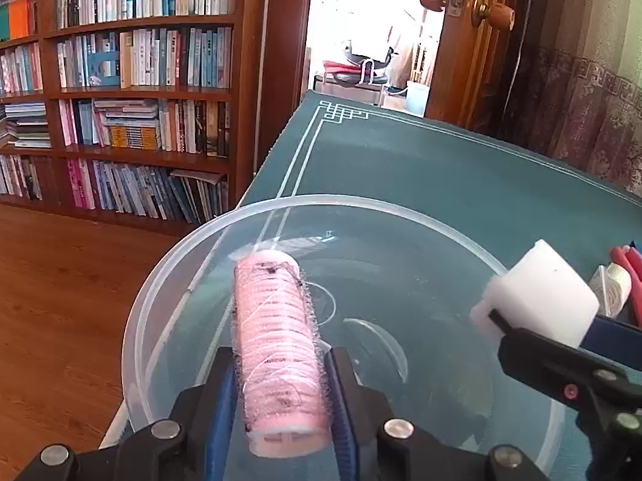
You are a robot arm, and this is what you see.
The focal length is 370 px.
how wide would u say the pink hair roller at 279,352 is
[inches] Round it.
I'd put it at 1 inch.
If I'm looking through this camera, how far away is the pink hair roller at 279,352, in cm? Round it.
It's 10 centimeters away.
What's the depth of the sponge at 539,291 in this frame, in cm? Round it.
I'd estimate 12 centimeters.
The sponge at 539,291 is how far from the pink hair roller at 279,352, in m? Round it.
Approximately 0.10 meters.
